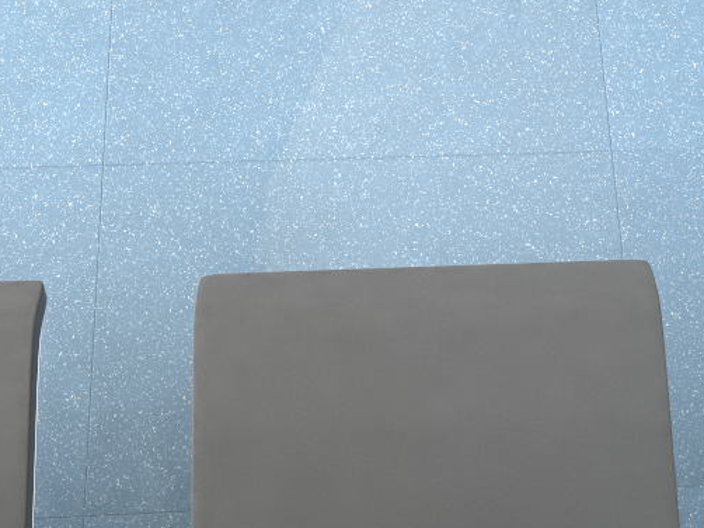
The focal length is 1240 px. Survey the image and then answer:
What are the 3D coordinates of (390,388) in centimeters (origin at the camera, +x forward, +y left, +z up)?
(129, -4, -13)

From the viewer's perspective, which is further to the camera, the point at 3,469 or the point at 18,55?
the point at 18,55

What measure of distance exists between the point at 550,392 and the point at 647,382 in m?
0.10

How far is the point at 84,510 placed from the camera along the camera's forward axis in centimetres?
167

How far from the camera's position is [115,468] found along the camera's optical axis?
1.68 meters

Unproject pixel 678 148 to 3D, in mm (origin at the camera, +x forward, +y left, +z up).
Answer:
(1803, -483, 171)

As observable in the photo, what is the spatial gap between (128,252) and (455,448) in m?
0.68

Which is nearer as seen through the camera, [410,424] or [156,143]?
[410,424]

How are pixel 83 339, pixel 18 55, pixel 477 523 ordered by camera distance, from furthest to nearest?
pixel 18 55 > pixel 83 339 > pixel 477 523

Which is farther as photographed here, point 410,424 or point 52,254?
point 52,254

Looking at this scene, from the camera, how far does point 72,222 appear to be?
1797 millimetres

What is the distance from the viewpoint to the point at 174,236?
178 centimetres

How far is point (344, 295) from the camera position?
4.35 feet

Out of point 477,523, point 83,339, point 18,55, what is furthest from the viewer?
point 18,55

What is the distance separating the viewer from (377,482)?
1.27 metres

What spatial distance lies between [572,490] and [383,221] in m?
0.62

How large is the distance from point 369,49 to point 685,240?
55cm

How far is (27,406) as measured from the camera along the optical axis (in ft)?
4.26

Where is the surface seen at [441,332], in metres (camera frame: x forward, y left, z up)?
(1.30, -0.09, -0.07)

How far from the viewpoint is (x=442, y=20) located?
6.18ft

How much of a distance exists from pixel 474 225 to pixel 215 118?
41 centimetres

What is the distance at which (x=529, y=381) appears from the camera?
1288 mm

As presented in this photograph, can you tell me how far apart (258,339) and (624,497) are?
41 centimetres
